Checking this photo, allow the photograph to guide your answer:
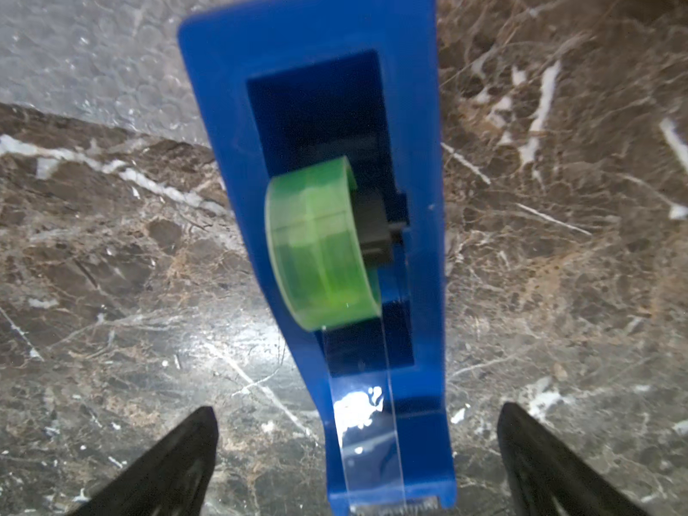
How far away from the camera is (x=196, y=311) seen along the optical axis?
15.8cm

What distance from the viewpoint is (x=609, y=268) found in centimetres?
13.9

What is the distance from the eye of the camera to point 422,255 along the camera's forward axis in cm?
7.7

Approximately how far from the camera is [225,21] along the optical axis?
0.062 meters

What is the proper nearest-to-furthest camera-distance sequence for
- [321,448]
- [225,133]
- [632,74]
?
[225,133], [632,74], [321,448]

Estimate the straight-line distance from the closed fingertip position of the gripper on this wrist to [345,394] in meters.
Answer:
0.009

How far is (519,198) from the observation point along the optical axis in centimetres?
13.3

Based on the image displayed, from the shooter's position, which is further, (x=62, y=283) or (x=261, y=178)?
(x=62, y=283)

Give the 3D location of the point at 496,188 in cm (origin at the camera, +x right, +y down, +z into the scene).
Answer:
(7.1, -3.0, 13.2)

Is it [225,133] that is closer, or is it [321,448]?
[225,133]

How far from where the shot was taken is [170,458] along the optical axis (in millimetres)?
76

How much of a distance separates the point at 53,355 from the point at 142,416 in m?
0.058

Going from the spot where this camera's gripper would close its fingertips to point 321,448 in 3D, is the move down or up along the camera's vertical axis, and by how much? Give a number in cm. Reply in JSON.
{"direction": "down", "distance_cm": 6.0}

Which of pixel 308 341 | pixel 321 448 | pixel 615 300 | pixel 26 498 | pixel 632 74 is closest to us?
pixel 308 341

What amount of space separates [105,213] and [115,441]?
0.444 feet

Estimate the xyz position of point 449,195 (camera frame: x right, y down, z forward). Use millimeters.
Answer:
(50, -27, 134)

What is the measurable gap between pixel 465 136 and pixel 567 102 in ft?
0.147

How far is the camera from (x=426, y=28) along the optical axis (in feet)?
0.198

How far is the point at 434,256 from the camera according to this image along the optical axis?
0.077 m

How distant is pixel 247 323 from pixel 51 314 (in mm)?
106

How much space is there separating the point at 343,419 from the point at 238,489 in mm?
149

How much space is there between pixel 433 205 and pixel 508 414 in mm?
66

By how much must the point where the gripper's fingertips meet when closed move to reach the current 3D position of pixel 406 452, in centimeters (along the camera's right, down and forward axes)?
(1.8, 1.4, 0.7)

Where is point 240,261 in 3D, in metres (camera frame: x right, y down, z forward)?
(-0.052, 0.002, 0.149)

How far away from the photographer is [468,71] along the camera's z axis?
120mm

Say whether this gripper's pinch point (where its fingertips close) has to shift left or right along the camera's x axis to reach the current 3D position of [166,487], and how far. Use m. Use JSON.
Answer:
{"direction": "left", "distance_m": 0.049}

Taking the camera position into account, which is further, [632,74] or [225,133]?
[632,74]
